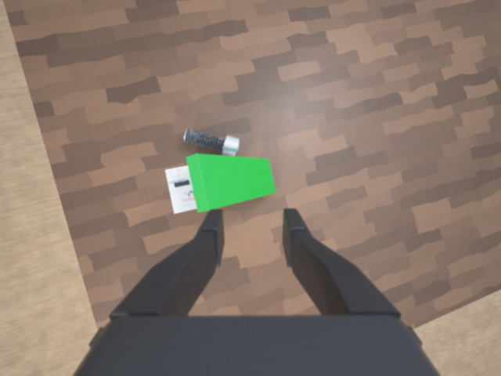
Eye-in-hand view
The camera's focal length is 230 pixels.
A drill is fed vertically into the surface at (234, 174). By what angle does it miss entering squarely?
52 degrees
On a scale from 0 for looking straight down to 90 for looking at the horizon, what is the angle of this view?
9 degrees
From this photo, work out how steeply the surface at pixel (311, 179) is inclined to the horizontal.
0 degrees
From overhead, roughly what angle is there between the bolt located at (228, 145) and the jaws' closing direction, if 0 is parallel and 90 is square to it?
14 degrees
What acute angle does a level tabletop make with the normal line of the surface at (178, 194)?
90 degrees
